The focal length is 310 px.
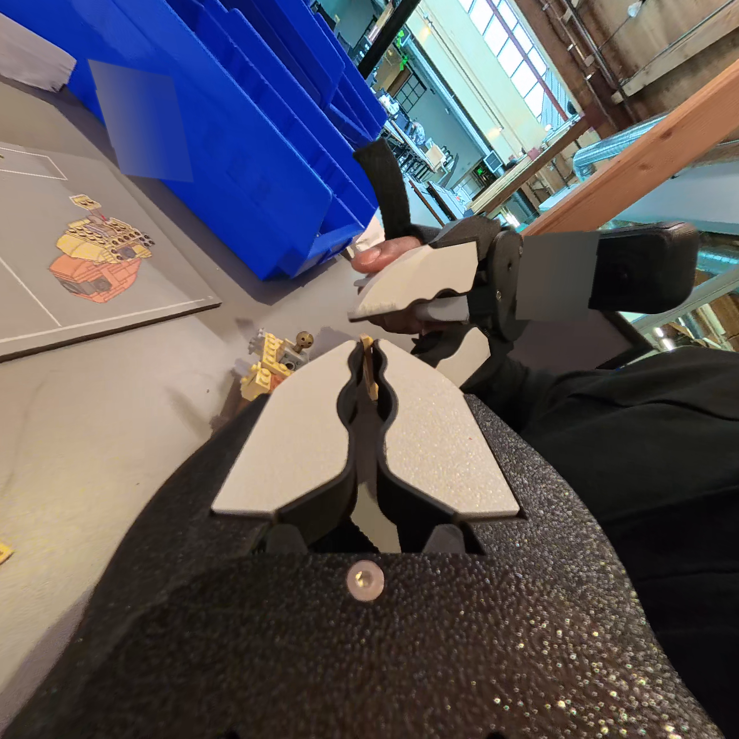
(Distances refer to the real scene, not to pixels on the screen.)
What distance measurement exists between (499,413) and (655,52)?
5.701 m

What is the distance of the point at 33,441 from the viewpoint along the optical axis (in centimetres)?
12.1

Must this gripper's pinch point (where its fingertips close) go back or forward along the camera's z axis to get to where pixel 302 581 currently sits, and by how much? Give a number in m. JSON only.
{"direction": "back", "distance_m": 0.094}

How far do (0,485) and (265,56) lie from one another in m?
0.462

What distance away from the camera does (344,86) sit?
64.6 centimetres

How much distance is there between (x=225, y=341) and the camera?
21.4cm

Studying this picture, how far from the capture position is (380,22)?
15.273 ft

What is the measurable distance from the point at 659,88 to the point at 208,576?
611.3 cm

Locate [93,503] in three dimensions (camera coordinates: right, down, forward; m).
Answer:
(-0.110, 0.054, 0.124)

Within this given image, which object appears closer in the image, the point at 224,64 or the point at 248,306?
the point at 248,306

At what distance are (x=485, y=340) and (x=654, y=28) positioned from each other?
571.5cm

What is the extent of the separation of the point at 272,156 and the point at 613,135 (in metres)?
6.167

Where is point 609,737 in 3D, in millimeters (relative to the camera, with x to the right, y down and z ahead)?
(28, 43, 36)

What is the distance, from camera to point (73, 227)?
0.580ft

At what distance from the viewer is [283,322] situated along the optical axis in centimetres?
27.0

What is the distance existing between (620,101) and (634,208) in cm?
151.0

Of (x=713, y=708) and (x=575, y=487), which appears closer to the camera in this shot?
(x=713, y=708)

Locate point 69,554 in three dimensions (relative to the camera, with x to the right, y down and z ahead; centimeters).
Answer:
(-10.9, 6.7, 11.2)

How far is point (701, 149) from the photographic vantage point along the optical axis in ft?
3.907

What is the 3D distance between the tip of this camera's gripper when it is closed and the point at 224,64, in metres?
0.443

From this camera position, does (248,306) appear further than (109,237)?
Yes

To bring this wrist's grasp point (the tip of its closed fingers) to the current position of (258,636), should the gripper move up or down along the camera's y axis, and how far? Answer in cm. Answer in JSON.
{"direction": "down", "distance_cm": 4.8}

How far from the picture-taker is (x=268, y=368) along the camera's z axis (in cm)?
16.8

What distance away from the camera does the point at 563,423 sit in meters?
0.330

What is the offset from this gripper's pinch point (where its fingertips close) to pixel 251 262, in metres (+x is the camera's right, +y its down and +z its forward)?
(-0.102, -0.082, 0.127)

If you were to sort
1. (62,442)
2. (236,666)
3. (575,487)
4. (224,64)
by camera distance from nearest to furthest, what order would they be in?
(236,666) → (62,442) → (575,487) → (224,64)

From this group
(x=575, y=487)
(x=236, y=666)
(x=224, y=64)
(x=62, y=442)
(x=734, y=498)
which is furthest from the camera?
(x=224, y=64)
